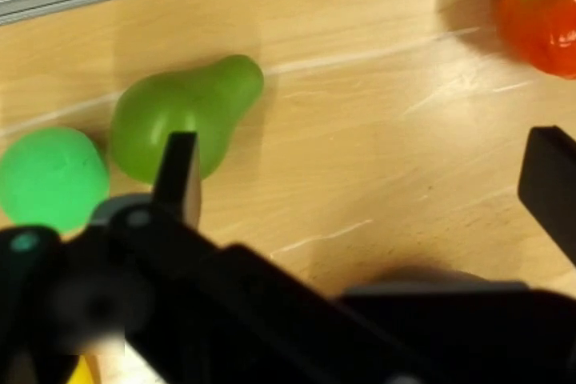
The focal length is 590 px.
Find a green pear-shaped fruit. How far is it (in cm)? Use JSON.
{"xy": [197, 100], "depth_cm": 30.7}
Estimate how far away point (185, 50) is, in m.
0.36
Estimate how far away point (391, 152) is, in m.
0.40
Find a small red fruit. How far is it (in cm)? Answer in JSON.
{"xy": [566, 6], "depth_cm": 32.6}
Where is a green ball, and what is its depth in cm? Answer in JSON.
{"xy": [50, 172], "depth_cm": 30.1}
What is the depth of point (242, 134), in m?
0.37
